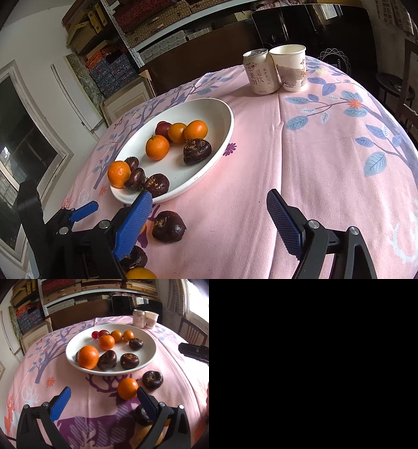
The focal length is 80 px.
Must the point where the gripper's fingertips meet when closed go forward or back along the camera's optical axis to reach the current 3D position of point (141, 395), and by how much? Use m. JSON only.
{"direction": "back", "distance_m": 0.038}

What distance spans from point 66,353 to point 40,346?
314mm

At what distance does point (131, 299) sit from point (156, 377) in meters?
2.698

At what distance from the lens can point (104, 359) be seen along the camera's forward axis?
0.154m

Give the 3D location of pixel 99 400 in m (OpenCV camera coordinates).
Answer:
(-0.008, 0.064, 0.135)

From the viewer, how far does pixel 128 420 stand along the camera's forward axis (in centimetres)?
10.4

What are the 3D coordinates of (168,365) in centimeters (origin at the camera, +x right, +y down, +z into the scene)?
(17.9, 0.3, 16.5)

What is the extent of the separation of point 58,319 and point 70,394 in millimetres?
1125

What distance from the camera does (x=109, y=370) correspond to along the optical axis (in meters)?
0.161

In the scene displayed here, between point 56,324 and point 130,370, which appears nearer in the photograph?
point 130,370

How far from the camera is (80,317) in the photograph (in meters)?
0.907

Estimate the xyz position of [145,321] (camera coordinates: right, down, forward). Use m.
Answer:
(0.208, -0.218, 0.318)

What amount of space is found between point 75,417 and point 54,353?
23.4 centimetres

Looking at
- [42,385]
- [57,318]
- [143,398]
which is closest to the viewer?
[143,398]

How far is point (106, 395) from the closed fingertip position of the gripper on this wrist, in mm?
24

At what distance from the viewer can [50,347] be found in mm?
297

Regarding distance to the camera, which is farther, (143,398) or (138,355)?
(138,355)

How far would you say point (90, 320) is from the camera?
1.488 feet

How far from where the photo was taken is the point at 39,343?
0.376m

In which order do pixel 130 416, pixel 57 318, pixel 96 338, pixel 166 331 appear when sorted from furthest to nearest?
pixel 57 318
pixel 166 331
pixel 96 338
pixel 130 416

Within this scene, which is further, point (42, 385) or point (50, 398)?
point (42, 385)

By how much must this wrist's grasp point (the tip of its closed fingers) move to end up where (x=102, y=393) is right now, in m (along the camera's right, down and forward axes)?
(-0.003, 0.018, 0.013)

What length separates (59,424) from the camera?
0.101 meters

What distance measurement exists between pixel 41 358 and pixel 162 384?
398mm

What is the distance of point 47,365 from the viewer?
0.712 feet

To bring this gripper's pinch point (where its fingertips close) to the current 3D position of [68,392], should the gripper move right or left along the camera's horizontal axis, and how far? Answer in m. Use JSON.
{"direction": "left", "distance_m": 0.050}

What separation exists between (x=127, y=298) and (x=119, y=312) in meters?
1.639
